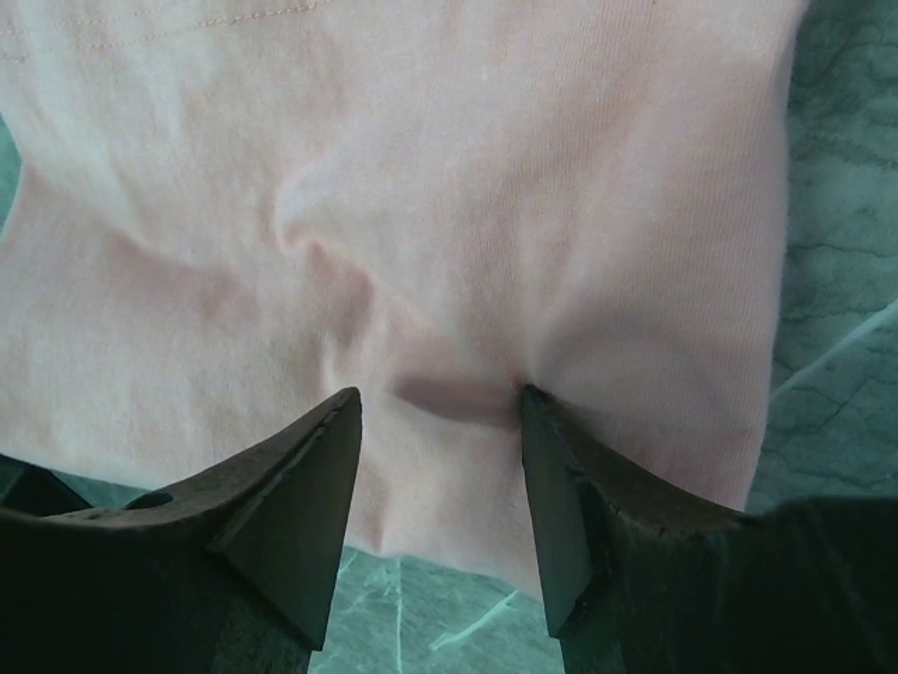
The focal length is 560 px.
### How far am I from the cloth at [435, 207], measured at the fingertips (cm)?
5.2 cm.

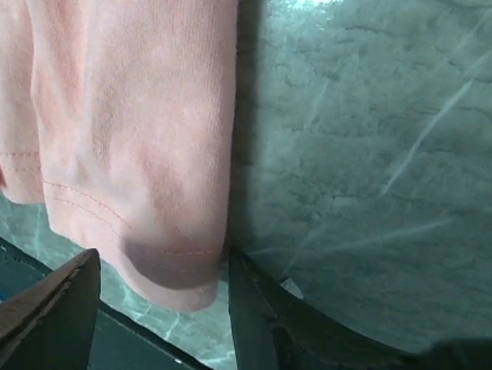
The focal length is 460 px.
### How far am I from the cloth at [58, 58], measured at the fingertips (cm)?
7.1 cm.

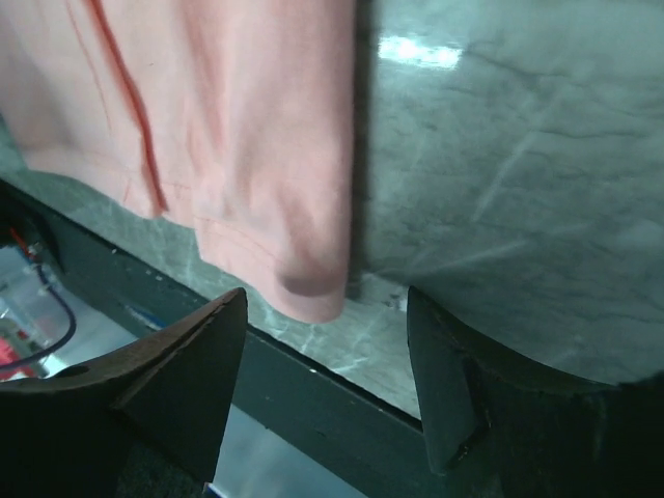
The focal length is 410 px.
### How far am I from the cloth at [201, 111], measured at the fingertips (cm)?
8.1 cm.

